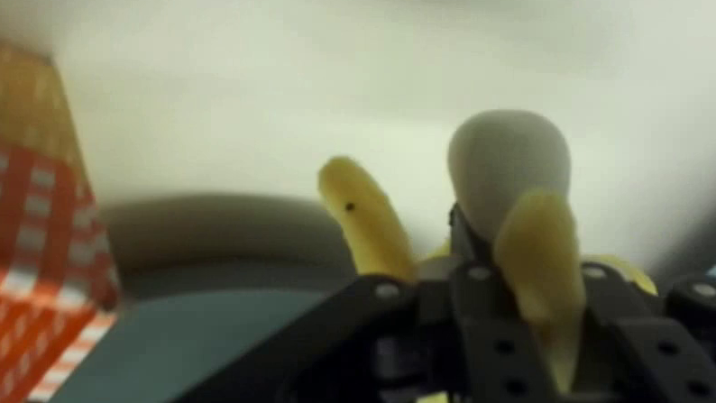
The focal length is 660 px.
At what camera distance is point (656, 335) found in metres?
0.101

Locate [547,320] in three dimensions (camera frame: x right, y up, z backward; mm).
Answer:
(34, -21, -118)

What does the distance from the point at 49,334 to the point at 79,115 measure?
92 millimetres

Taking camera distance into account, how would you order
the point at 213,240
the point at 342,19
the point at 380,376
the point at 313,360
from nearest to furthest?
the point at 313,360, the point at 380,376, the point at 342,19, the point at 213,240

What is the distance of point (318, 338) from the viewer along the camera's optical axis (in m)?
0.108

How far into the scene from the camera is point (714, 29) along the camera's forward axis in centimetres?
24.2

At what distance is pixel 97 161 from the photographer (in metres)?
0.243

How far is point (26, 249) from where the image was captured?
0.142m

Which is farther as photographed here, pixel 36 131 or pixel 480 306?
pixel 36 131

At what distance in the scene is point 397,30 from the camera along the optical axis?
0.730 feet

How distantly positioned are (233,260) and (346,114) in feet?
0.291

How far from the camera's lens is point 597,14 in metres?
0.230

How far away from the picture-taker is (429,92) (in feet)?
0.802

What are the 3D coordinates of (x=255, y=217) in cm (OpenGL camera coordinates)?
(-4.3, -0.7, -27.8)

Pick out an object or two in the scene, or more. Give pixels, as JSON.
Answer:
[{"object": "yellow plush toy", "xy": [371, 219]}]

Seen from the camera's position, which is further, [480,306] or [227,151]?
[227,151]

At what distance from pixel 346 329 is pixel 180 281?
17.8 centimetres

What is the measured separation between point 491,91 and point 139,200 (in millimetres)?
143
